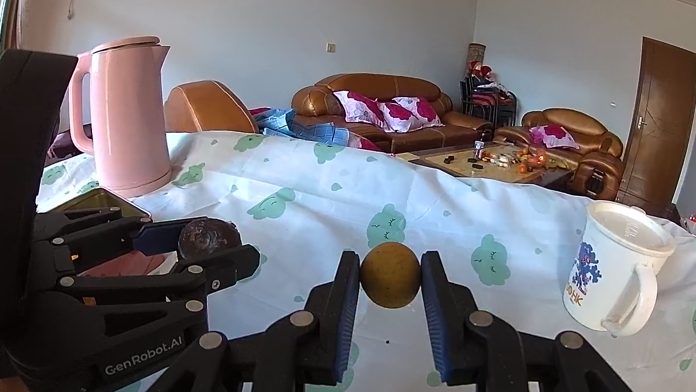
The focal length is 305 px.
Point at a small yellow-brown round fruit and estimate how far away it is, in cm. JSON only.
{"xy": [390, 274], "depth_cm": 11.3}
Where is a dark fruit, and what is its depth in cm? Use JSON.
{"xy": [204, 236], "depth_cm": 14.6}
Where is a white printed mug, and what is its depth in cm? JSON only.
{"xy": [616, 272], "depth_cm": 18.5}
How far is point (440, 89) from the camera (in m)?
4.104
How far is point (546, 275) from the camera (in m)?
0.285
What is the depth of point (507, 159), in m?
1.870
